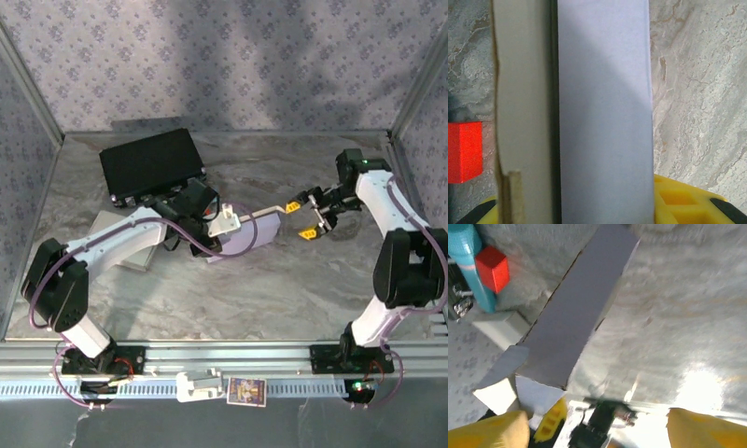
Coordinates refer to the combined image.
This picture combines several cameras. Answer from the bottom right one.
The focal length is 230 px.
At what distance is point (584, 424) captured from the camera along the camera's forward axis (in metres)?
0.600

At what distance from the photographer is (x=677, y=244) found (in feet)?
0.567

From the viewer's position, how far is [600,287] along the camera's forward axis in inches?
5.82

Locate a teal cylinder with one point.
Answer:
(459, 253)

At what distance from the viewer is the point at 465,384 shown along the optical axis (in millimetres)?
735

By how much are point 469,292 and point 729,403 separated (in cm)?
48.9

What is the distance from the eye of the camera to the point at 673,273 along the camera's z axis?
19.5cm

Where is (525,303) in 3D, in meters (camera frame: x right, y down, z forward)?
(-0.127, -0.057, 0.396)

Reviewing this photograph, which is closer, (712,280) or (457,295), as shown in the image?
(712,280)

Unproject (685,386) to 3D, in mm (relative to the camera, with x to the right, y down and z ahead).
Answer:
(131, 76, 338)

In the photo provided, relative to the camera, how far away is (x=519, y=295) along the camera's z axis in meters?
0.383

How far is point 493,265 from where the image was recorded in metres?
0.296

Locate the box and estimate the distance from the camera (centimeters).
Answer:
[576, 306], 13.9 centimeters

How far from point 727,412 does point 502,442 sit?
354 mm

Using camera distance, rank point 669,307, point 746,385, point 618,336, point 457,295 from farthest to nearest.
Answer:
point 457,295, point 618,336, point 746,385, point 669,307

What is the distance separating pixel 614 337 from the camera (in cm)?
33.0

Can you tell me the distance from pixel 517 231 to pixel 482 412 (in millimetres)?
681

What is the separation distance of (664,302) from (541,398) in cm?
15.5

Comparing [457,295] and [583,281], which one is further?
[457,295]

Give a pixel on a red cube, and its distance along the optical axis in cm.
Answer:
(491, 268), 29.4 cm
